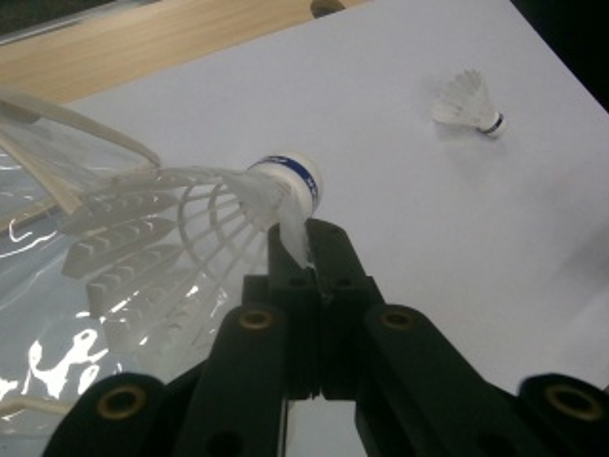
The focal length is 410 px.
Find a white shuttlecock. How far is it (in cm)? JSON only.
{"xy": [463, 109], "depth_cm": 47.0}
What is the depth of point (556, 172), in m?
0.48
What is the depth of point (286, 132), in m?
0.43
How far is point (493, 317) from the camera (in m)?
0.41
